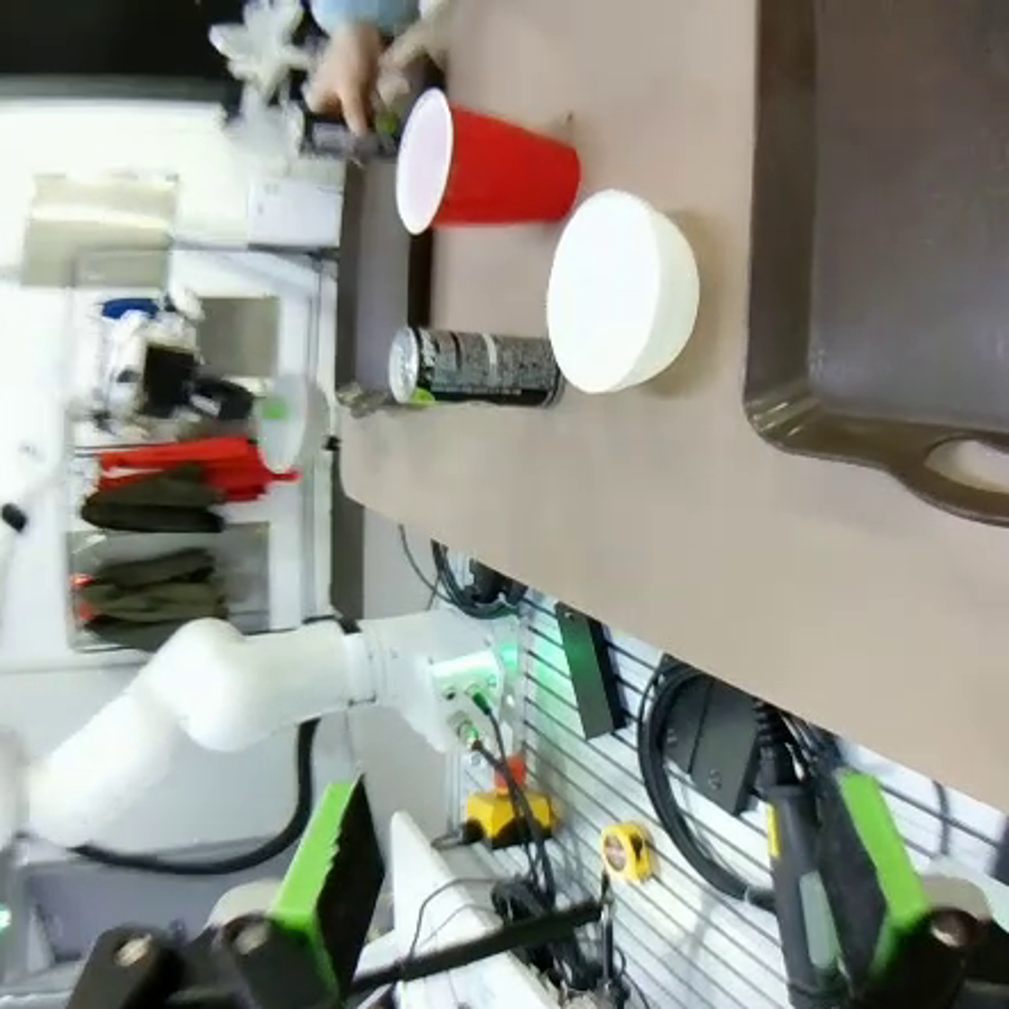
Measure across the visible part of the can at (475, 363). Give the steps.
Physical span ~ 4.6 cm
Endpoints: (475, 401), (476, 332)
Span in pixels = sqrt((476 - 475)**2 + (401 - 332)**2) = 69 px
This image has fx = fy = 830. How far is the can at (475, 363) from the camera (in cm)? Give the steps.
Depth = focal length * physical span / span in pixels = 830 * 4.6 / 69 = 55.3 cm
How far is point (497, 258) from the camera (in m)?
0.653
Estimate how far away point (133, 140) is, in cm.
323.7
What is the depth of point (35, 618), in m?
3.567
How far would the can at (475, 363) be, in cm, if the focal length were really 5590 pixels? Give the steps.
Depth = focal length * physical span / span in pixels = 5590 * 4.6 / 69 = 372.7 cm
